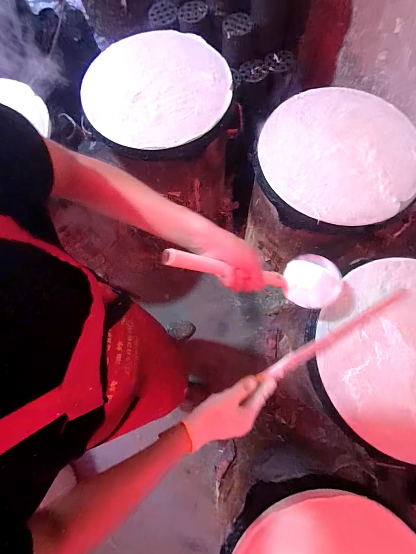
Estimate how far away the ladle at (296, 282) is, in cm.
41.1
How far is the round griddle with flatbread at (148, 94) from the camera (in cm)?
69.5
